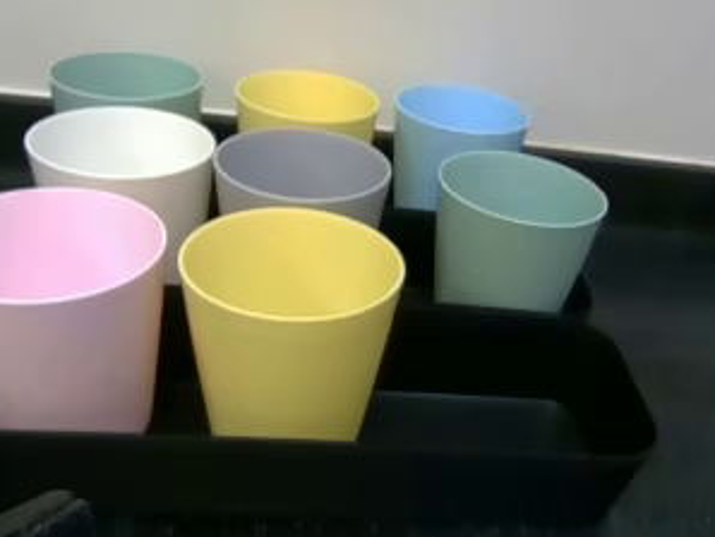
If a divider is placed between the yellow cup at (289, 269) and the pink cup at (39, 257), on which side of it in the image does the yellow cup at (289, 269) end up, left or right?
Right

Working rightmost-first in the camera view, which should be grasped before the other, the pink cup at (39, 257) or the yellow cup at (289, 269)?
The yellow cup

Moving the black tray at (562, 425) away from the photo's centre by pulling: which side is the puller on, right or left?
Right

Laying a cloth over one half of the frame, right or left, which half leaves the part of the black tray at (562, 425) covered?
Right

